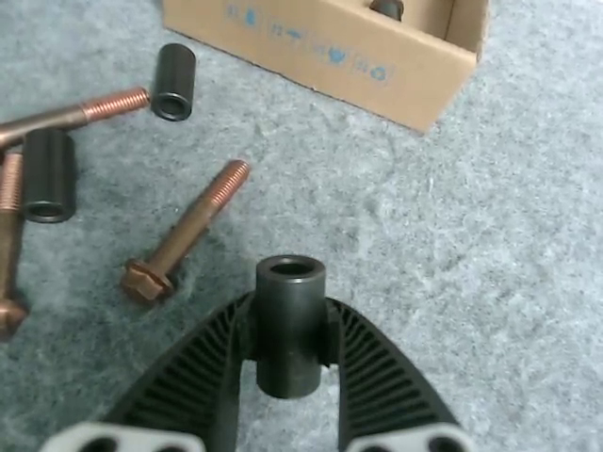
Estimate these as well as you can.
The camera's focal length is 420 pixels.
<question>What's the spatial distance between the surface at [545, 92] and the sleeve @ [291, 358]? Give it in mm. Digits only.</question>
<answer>249</answer>
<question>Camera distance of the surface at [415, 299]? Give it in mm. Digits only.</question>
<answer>185</answer>
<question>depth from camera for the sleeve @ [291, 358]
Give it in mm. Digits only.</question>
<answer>116</answer>
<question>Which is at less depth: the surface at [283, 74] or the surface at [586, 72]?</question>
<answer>surface at [283, 74]</answer>
